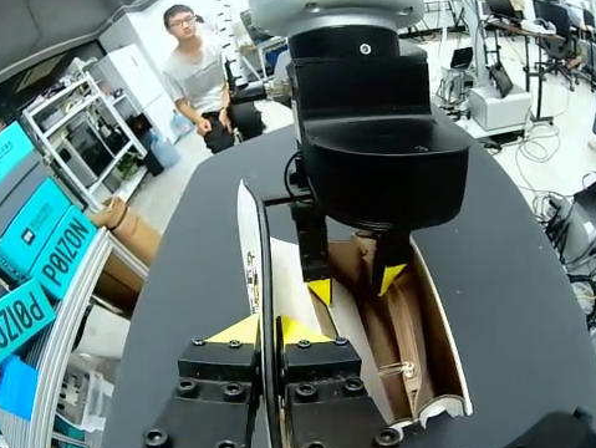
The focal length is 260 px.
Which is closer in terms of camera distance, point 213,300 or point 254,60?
point 213,300

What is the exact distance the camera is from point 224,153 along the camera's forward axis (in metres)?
0.743

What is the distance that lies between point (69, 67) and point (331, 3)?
14.137ft

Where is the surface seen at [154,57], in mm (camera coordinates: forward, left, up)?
(3594, 2530, 3080)

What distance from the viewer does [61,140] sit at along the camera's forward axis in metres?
1.882

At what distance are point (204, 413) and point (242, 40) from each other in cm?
506.5

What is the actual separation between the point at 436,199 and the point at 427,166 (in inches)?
0.59

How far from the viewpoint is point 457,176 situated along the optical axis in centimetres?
8.9

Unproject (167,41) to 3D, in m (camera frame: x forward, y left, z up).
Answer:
(3.721, 2.410, 3.555)

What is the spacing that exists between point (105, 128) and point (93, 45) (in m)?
2.360

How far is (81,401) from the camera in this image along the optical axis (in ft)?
2.067

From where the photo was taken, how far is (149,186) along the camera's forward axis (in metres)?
3.223

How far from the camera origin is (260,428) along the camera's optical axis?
0.690ft

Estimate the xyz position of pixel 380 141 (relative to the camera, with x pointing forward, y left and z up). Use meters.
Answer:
(0.094, -0.032, 0.031)

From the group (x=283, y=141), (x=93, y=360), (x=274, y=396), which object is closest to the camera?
(x=274, y=396)

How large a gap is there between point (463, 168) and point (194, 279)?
431mm

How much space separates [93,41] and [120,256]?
16.483 ft

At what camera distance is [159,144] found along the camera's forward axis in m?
3.164

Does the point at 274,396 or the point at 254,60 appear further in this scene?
the point at 254,60

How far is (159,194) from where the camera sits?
2.868m

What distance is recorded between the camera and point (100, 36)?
114.15 inches

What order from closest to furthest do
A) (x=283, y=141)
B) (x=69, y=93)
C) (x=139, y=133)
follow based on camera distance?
1. (x=283, y=141)
2. (x=69, y=93)
3. (x=139, y=133)

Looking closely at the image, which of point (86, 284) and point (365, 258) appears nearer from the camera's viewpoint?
point (365, 258)
